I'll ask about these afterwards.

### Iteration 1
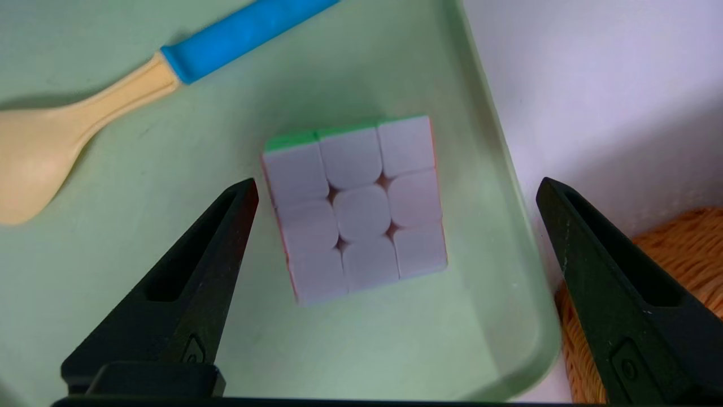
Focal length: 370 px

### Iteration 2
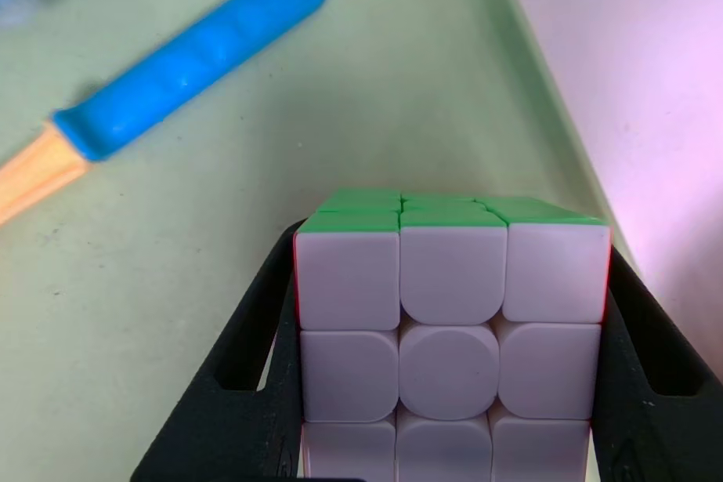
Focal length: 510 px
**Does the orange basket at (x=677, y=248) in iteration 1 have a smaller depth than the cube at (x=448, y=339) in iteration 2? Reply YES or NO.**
NO

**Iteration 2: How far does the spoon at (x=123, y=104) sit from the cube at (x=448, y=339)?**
10.2 centimeters

